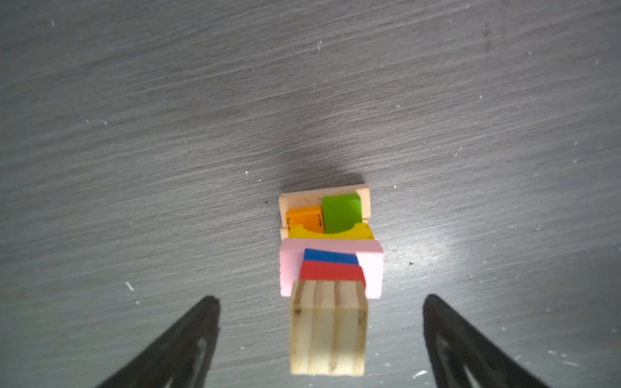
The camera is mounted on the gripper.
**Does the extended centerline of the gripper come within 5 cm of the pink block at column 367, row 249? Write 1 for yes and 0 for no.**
1

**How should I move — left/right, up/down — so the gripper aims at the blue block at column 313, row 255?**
Left 0.1 cm, then up 0.5 cm

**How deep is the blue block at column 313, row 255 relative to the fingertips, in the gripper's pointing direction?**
2.7 cm

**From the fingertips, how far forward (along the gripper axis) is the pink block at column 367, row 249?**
3.4 cm

